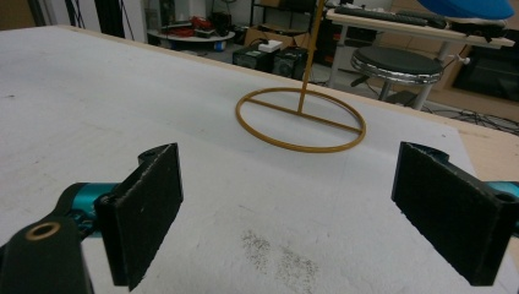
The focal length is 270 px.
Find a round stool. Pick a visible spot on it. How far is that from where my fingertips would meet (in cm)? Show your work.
Where the fingertips would meet: pixel (280, 162), depth ≈ 11.2 cm
Round stool: pixel (393, 64), depth ≈ 89.8 cm
Ahead = object depth - fingertip depth = 89.8 - 11.2 = 78.6 cm
Right of the fingertips ≈ 44.7 cm
Down from the fingertips ≈ -28.5 cm
Straight-line distance = √(ahead² + right² + down²) = √(78.6² + 44.7² + (-28.5)²) = 94.8 cm
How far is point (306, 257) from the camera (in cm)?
16.8
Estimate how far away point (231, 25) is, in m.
3.15
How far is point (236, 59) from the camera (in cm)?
160.5
